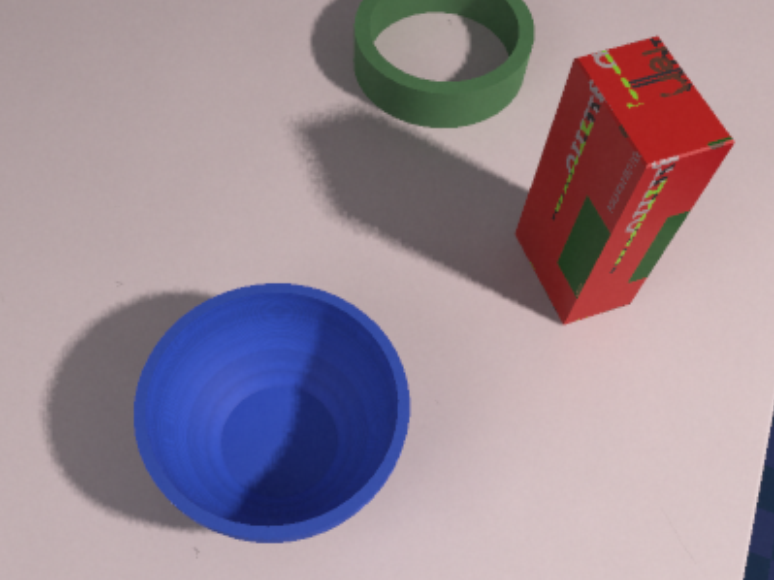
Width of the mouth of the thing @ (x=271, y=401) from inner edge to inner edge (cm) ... 9.3 cm
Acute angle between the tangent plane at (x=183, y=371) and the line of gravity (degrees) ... 23°
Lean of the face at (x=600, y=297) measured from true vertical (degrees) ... 0°
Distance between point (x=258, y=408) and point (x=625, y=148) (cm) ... 17.2 cm
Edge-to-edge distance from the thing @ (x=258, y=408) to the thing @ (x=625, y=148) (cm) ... 8.6 cm
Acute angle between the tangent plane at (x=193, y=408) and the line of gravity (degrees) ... 40°
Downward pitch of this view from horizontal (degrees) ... 59°
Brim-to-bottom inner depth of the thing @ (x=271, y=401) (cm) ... 4.1 cm
